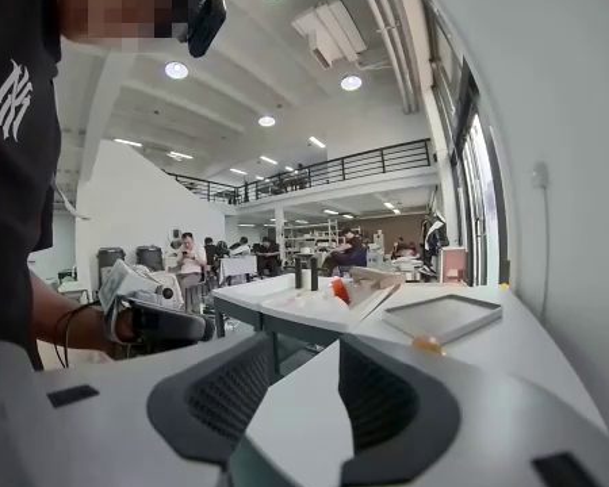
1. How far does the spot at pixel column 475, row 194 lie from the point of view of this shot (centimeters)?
216.1 centimeters
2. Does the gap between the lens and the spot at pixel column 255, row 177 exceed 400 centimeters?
Yes
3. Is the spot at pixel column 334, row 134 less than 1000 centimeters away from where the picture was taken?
Yes
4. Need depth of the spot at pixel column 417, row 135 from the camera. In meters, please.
4.977 meters
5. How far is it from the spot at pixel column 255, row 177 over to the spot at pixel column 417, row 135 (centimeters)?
569.8 centimeters
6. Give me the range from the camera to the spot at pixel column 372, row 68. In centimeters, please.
393.9 centimeters
